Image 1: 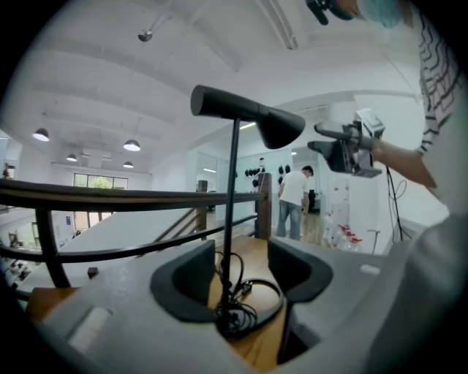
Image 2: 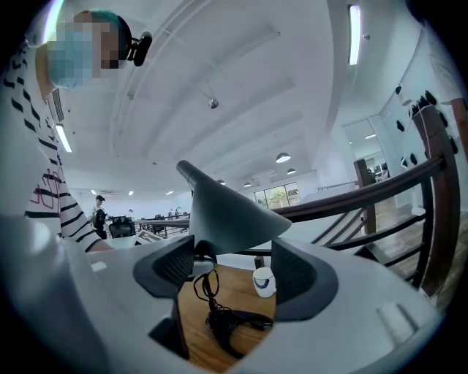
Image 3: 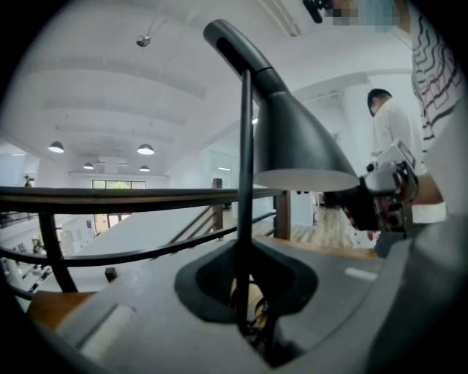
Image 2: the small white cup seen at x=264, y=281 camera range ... 29cm
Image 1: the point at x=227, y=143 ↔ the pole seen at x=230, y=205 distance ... 432cm
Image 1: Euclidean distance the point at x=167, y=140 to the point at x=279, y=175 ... 418cm
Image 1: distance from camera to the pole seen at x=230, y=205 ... 16cm
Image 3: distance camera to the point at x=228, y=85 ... 188cm
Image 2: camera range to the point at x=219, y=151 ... 479cm
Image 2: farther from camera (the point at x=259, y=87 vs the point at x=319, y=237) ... The point at x=259, y=87
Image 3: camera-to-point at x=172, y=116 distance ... 303cm
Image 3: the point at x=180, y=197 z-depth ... 37cm
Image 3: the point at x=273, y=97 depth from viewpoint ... 10cm
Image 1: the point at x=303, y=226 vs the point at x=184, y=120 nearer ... The point at x=184, y=120
